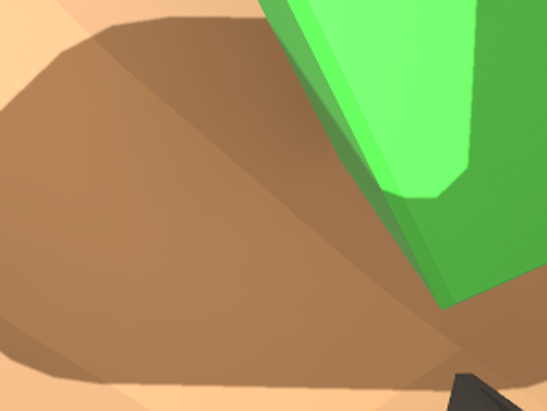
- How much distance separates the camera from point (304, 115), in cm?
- 10.8 cm
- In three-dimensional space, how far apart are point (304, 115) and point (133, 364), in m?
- 0.059 m
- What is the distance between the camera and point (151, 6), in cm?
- 9.7 cm
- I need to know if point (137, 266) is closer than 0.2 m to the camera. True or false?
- true
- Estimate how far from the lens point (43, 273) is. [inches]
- 4.4 in
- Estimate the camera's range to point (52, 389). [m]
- 0.124 m
